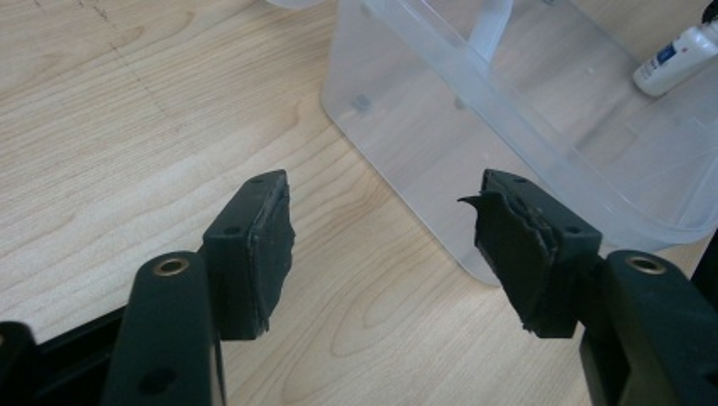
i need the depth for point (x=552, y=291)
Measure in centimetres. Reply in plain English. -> The camera is separated from point (x=552, y=291) by 7.9 centimetres.
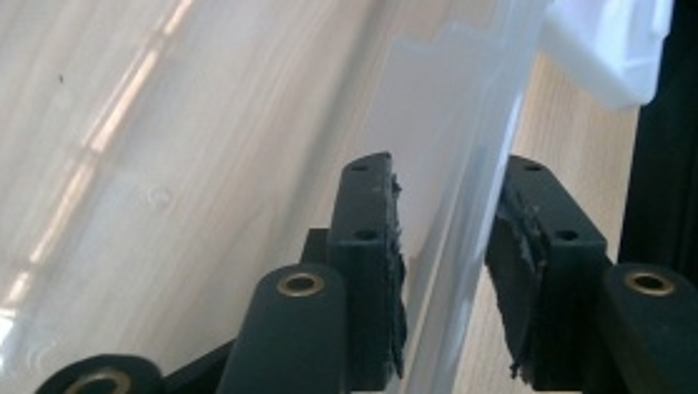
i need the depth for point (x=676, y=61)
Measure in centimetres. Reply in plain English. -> The camera is separated from point (x=676, y=61) by 27.6 centimetres.
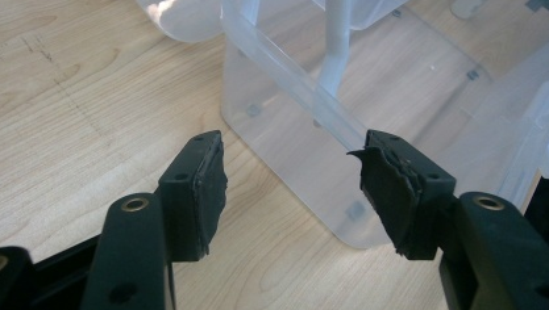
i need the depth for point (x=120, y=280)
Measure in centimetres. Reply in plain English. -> The camera is separated from point (x=120, y=280) by 5.0 centimetres.
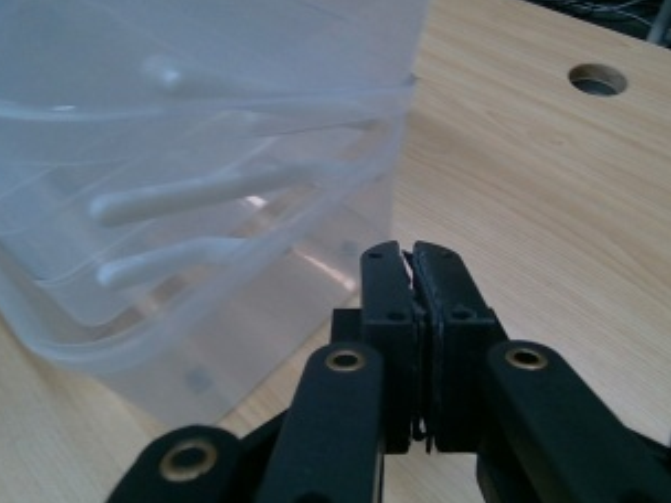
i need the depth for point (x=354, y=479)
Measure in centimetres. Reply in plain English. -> The camera is separated from point (x=354, y=479) by 4.9 centimetres.
